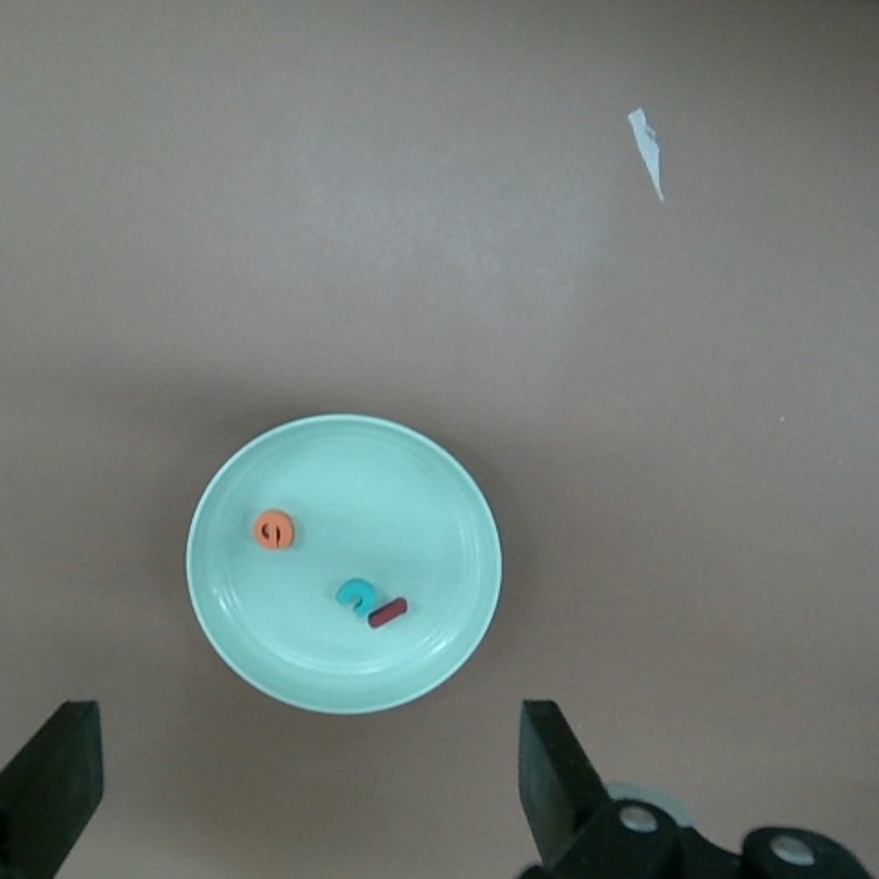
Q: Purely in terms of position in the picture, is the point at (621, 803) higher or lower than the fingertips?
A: The point at (621, 803) is lower in the picture.
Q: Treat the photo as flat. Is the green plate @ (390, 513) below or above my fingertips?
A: In the photo, the green plate @ (390, 513) is above the fingertips.
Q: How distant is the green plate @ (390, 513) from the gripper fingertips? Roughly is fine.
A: It's 30 centimeters.
